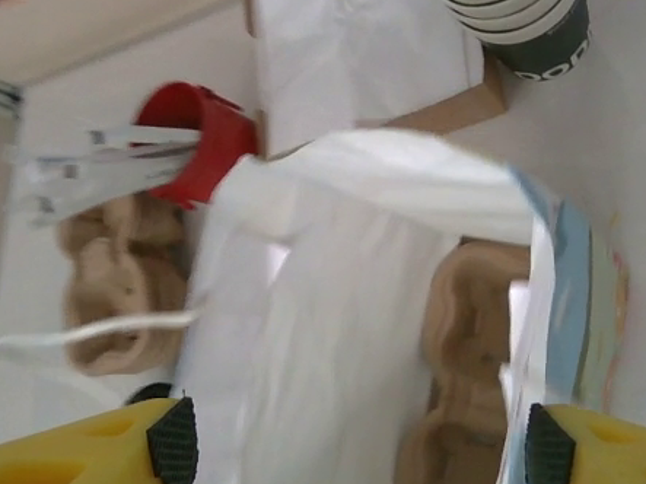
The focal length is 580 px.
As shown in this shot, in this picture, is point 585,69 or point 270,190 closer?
point 270,190

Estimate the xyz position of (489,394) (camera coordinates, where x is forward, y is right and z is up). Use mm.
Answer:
(365, 107, -98)

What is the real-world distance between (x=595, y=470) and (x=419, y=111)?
0.389 m

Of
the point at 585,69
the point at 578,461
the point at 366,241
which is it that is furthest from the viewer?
the point at 585,69

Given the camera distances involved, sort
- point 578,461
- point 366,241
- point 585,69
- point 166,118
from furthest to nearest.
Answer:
point 166,118 > point 585,69 > point 366,241 > point 578,461

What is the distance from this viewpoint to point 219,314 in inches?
9.74

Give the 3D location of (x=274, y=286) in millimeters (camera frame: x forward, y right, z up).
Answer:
(268, -22, -20)

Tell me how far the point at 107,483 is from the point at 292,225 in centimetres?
20.3

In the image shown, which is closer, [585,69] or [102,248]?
[585,69]

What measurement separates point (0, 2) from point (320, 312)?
64.9cm

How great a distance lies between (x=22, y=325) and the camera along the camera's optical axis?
0.765m

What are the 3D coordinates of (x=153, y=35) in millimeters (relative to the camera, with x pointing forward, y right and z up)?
(723, -213, 261)

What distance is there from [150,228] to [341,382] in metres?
0.311

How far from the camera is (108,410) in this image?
64.6 centimetres

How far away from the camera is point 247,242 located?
252 millimetres

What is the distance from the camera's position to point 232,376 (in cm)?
25.6

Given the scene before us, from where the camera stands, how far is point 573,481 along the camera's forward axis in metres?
0.076

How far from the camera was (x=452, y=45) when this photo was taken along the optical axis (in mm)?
434

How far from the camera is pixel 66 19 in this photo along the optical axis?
0.732 metres

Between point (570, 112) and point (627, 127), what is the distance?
4.2cm

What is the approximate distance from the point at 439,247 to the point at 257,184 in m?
0.188

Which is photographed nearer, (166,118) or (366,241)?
(366,241)

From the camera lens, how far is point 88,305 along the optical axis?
0.565 meters
